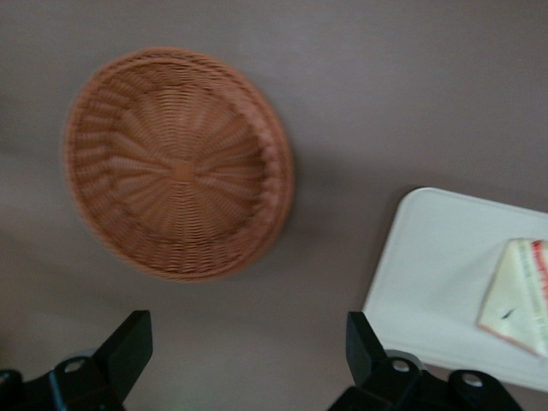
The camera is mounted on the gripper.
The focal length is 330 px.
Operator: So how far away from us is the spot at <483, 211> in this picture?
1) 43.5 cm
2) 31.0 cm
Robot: 1
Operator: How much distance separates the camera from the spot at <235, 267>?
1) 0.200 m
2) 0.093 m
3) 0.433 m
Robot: 3
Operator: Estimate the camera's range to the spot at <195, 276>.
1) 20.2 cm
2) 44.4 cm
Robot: 2
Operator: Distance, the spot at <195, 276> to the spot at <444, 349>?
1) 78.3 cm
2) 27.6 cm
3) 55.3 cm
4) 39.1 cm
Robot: 4
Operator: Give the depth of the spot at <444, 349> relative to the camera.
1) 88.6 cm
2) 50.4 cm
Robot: 2
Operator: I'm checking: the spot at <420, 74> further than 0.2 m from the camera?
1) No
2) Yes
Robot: 2
